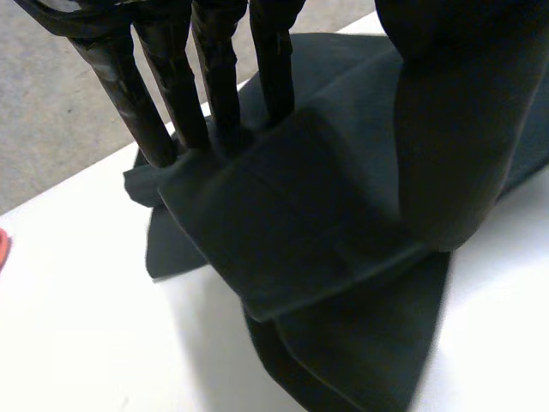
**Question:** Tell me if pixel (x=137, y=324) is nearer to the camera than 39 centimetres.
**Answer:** Yes.

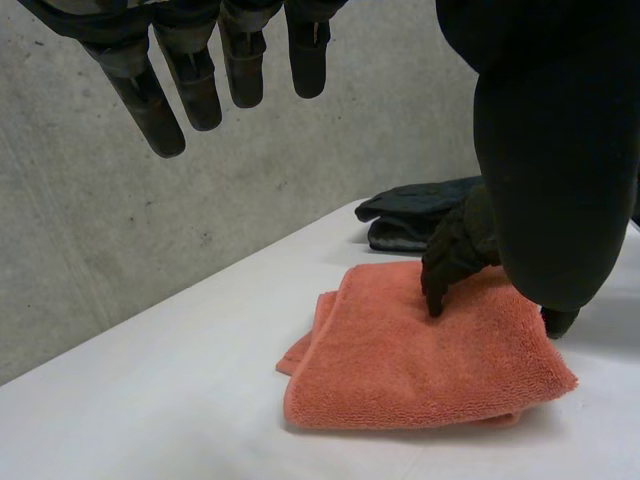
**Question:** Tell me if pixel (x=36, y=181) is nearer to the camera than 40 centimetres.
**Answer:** No.

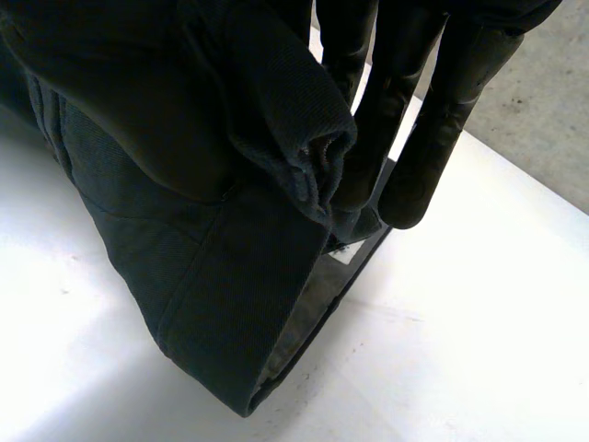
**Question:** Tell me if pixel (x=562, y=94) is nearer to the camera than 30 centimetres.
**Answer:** No.

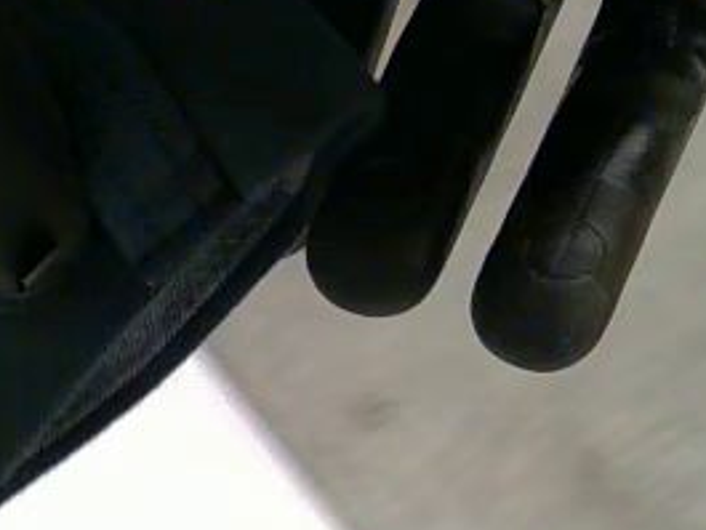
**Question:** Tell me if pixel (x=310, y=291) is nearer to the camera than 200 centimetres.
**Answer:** Yes.

